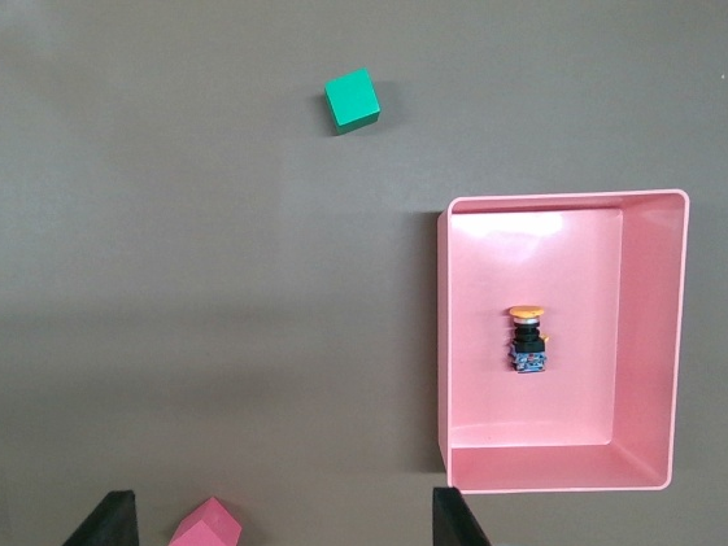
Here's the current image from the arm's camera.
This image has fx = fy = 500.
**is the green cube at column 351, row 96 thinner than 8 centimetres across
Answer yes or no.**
Yes

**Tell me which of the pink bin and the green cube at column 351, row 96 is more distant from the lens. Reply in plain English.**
The pink bin is farther.

